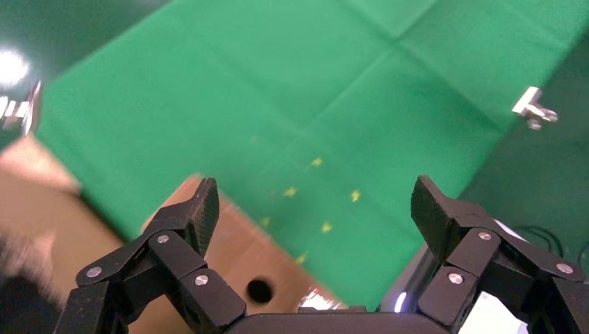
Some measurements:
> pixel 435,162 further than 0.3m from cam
yes
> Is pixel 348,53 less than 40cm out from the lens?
no
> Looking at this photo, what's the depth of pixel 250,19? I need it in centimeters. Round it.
53cm
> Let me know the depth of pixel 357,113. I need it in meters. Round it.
0.52m
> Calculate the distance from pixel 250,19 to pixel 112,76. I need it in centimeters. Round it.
25cm
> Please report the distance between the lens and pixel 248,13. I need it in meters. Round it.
0.53m
